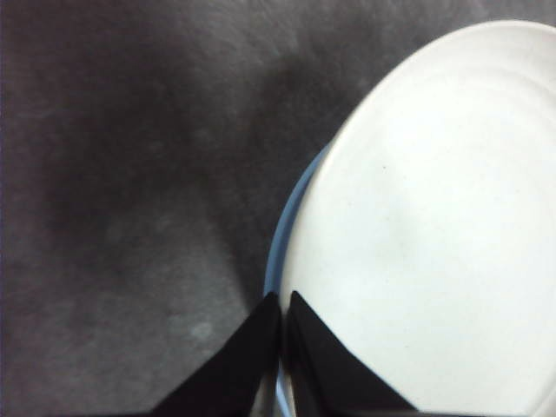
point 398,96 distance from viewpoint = 5.1 inches
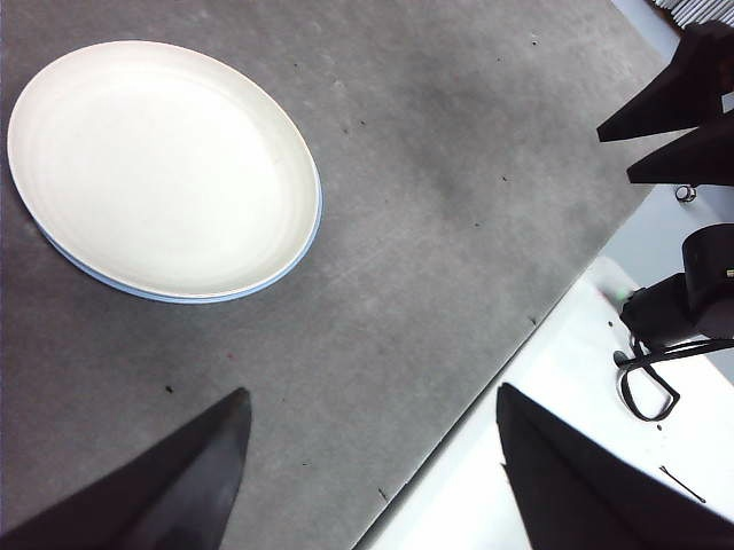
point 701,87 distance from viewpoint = 13.4 inches
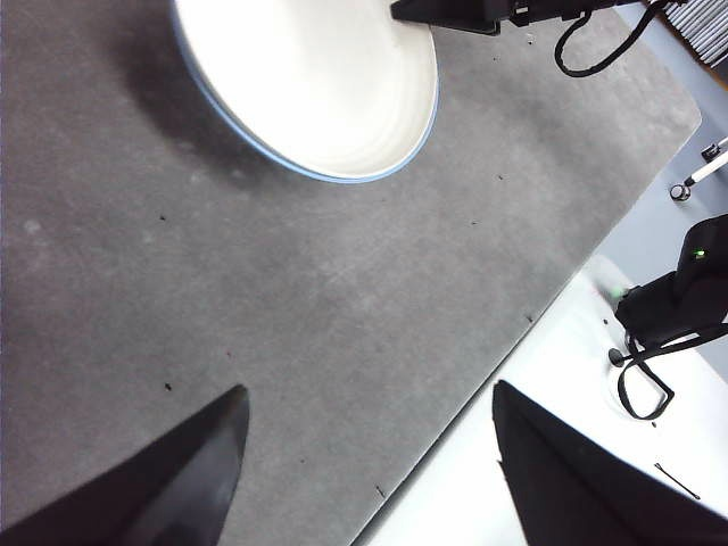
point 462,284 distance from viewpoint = 18.8 inches
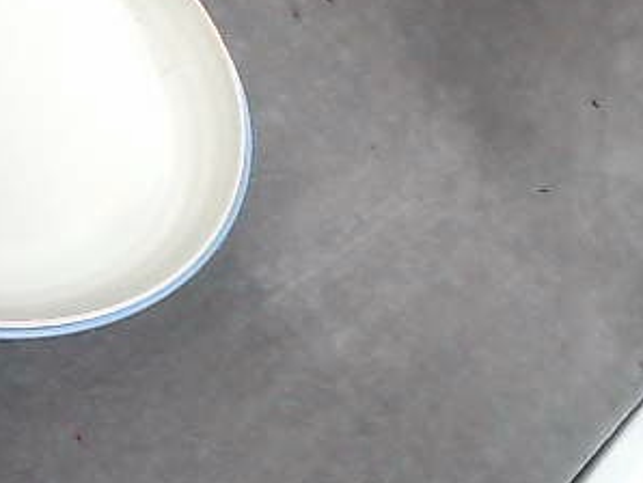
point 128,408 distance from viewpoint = 14.6 inches
